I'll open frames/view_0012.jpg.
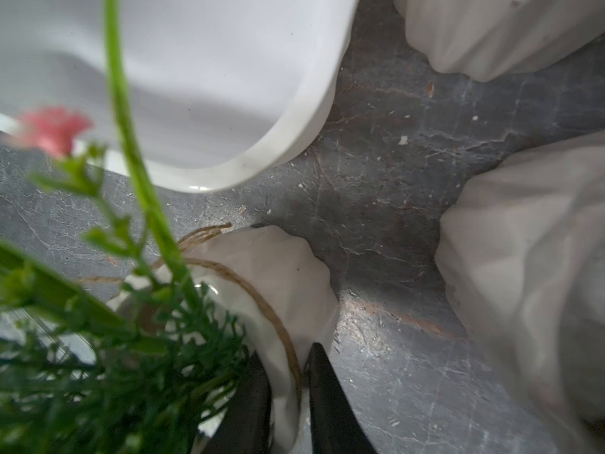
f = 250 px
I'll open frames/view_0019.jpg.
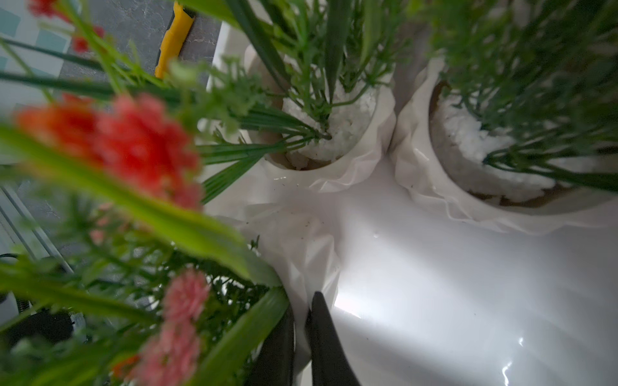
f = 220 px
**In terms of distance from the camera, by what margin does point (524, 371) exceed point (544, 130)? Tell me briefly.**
From the viewpoint, point (524, 371) is farther than point (544, 130) by approximately 0.069 meters.

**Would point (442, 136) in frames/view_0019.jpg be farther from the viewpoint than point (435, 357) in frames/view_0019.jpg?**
no

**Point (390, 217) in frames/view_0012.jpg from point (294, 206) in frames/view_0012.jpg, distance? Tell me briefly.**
The distance separating point (390, 217) in frames/view_0012.jpg and point (294, 206) in frames/view_0012.jpg is roughly 0.055 meters.

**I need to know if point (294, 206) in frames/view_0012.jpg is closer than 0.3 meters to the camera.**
yes

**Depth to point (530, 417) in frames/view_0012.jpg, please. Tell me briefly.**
From where the picture was taken, point (530, 417) in frames/view_0012.jpg is about 0.132 meters away.

